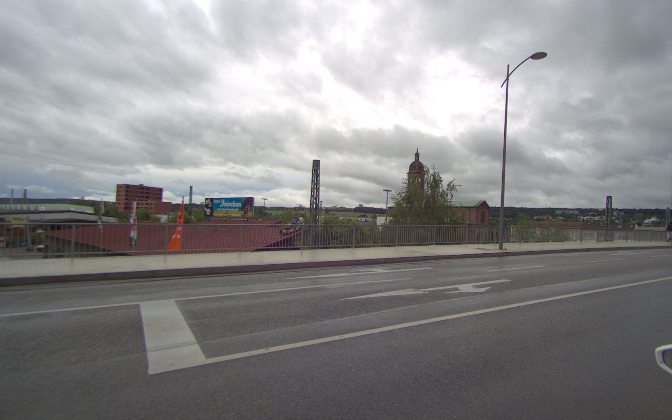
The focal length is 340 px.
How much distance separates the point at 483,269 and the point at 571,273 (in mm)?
1757

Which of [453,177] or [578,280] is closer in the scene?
[578,280]

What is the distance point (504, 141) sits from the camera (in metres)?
16.7

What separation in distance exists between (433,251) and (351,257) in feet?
15.9

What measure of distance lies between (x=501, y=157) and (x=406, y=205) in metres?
14.0

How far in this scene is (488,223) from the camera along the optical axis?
1989 centimetres

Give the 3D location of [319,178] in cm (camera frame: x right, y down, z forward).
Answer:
(-125, -210, 2206)

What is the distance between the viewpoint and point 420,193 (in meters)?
27.2

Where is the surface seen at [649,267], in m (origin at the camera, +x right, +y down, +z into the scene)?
(8.49, 1.44, 9.42)

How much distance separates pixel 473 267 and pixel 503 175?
10375mm

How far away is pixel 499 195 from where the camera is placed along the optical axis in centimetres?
1658

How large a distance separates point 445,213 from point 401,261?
67.6 feet

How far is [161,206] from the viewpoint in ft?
37.2

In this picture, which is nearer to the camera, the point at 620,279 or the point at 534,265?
the point at 620,279

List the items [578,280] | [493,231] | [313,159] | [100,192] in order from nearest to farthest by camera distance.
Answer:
[578,280] < [493,231] < [313,159] < [100,192]

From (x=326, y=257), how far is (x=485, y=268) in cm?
379

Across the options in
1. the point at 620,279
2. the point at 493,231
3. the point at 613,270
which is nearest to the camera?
the point at 620,279

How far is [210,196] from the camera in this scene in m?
39.5

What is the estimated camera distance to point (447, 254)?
1169 centimetres

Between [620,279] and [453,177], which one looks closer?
[620,279]

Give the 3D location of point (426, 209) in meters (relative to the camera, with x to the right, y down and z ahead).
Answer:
(7.28, -0.26, 28.43)

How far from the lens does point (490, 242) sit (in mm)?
17613

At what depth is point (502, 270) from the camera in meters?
7.45
